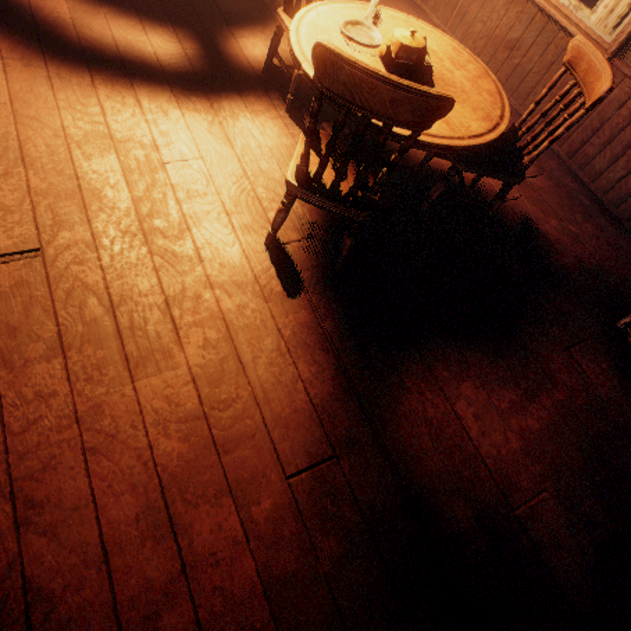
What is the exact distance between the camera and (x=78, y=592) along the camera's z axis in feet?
5.30

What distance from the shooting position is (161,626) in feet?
5.40

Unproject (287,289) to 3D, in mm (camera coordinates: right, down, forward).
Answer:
(-161, -153, 2486)

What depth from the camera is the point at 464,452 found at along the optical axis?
91.6 inches

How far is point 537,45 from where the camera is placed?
4040 millimetres

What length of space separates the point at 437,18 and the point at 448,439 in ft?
15.9

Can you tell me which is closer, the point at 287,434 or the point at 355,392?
the point at 287,434

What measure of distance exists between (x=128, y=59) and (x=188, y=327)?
2217 millimetres

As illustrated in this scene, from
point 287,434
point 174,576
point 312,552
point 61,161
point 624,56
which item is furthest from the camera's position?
point 624,56

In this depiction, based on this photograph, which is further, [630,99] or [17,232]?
[630,99]

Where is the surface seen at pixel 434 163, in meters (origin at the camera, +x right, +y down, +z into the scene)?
(0.96, -1.24, 3.51)

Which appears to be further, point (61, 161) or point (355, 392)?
point (61, 161)

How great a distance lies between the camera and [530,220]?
11.5 feet

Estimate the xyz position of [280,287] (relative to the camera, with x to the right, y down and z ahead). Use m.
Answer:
(-0.20, -0.17, 2.48)

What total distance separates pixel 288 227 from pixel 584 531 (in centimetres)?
223

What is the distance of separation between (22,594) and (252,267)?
1642mm

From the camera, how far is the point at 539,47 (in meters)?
4.03

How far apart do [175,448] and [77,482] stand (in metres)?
0.38

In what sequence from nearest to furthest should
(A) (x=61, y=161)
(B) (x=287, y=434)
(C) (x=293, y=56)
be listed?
(B) (x=287, y=434)
(C) (x=293, y=56)
(A) (x=61, y=161)

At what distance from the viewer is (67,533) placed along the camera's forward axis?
5.52 ft

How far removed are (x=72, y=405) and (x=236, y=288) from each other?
937 millimetres

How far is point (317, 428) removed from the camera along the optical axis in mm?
2154

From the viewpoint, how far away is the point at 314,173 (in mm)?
2113
